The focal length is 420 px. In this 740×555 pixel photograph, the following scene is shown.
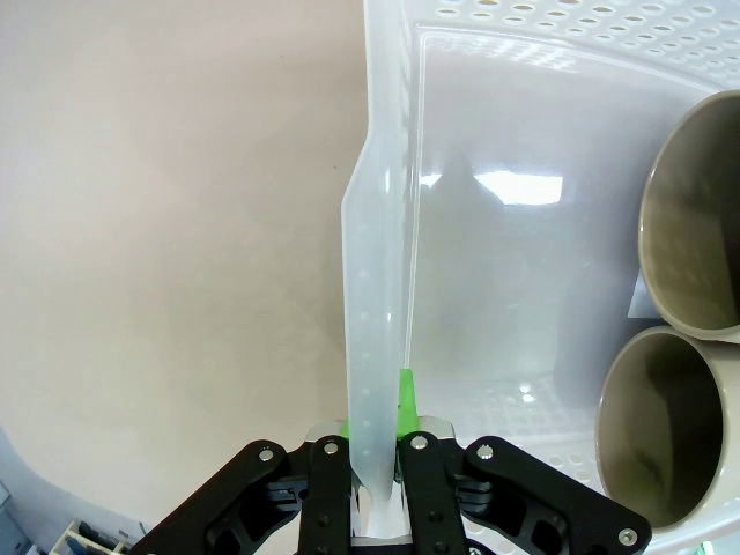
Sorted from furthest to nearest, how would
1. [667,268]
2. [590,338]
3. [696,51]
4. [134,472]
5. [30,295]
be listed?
[134,472]
[30,295]
[590,338]
[667,268]
[696,51]

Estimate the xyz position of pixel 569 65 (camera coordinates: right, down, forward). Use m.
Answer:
(0.083, -0.091, 0.144)

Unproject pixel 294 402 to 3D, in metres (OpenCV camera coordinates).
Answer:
(-0.042, 0.066, 0.222)

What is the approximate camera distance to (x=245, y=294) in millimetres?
201

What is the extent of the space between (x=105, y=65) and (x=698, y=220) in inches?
12.15

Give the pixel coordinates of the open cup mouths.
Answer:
(670, 427)

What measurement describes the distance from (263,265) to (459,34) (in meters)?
0.135

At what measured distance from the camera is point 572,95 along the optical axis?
14.9cm

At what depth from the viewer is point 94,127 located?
6.94 inches

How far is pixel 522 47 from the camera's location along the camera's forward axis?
143mm

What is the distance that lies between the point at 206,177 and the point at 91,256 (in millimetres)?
95

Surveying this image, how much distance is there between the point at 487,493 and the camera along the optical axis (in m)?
0.091

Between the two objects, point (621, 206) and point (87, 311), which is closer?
point (621, 206)

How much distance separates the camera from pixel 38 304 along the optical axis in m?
0.228

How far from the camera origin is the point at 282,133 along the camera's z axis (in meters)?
0.169

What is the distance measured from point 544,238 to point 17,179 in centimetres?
30.7

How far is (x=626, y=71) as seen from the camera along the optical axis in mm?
142

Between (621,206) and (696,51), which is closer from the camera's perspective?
(696,51)
